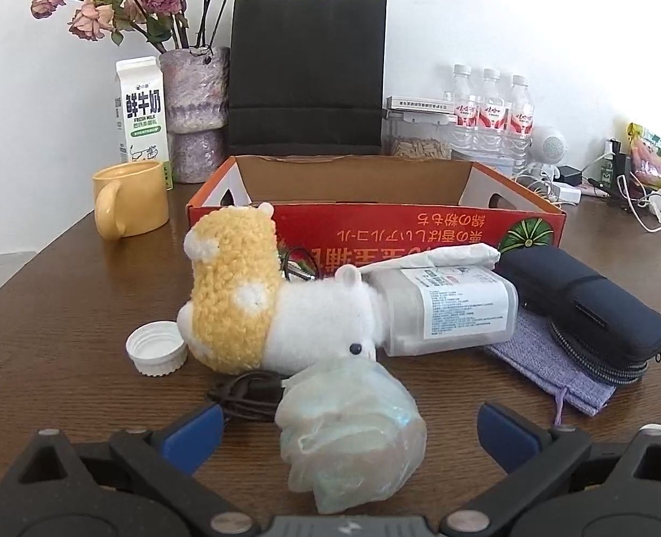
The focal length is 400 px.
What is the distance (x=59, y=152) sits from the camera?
2.376 feet

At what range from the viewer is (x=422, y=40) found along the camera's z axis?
2.216ft

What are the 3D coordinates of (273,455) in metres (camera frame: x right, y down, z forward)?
(-0.029, 0.091, 0.181)

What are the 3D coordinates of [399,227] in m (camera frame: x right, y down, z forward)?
(0.054, -0.033, 0.315)

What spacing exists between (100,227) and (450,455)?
40.0 cm

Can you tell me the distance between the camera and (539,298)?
0.259 metres

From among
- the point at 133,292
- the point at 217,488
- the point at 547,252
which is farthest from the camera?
the point at 133,292

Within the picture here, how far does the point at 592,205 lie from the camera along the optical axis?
65.5 cm

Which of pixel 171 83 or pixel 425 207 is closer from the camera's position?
pixel 425 207

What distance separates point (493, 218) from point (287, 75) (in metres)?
0.450

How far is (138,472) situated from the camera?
69mm

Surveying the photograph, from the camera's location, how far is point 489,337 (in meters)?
0.231

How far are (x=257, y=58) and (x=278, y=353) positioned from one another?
556mm

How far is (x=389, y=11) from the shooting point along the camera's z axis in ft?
2.136

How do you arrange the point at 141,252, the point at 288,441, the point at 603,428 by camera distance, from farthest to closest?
the point at 141,252
the point at 603,428
the point at 288,441

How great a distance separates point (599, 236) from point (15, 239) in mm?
1233

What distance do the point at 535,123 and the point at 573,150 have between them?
4.71 inches

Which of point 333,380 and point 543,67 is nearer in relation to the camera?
point 333,380

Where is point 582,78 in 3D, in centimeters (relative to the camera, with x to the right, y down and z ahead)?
(54.3, -43.6, 69.5)

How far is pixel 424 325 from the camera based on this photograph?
0.223 meters

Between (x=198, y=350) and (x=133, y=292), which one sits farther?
(x=133, y=292)

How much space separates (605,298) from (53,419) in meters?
0.363

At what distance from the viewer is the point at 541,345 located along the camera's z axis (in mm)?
241
